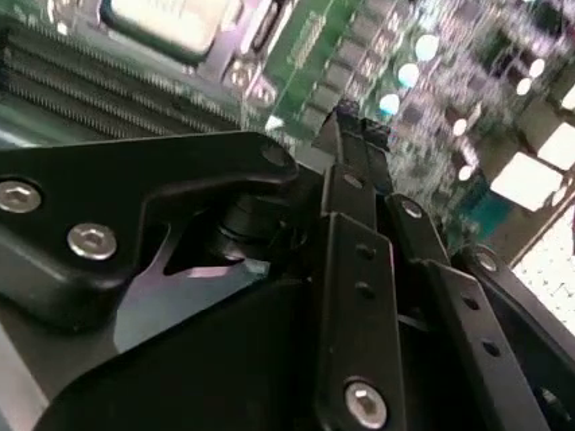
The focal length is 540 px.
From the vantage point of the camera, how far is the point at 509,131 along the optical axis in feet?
0.690

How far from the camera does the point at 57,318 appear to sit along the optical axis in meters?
0.071

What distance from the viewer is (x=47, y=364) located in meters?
0.067

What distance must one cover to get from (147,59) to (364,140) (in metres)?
0.107

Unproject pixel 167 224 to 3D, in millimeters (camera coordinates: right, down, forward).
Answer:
(-21, 1, 94)

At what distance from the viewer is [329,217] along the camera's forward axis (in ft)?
0.319

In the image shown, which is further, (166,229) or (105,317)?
(166,229)

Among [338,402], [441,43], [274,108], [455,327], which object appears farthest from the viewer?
[274,108]

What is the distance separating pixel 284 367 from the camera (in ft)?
0.240

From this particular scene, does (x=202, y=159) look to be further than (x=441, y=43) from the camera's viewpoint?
No

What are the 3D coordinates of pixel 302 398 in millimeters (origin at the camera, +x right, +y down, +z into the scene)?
(2, 22, 66)

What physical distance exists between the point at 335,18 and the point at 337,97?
1.18 inches

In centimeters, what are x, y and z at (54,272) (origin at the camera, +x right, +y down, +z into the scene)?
(-2.8, 0.7, 6.7)

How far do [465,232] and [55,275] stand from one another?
20.9cm

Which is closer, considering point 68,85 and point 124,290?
point 124,290

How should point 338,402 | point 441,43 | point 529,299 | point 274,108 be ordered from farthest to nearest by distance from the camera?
point 274,108 → point 441,43 → point 529,299 → point 338,402

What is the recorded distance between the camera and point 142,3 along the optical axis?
0.623 ft

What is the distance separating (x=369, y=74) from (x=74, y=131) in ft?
0.417

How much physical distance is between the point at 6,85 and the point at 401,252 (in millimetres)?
186

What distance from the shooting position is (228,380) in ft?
0.222

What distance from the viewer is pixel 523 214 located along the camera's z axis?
0.708 feet

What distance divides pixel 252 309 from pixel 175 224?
0.025m

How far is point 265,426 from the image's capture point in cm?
6.5
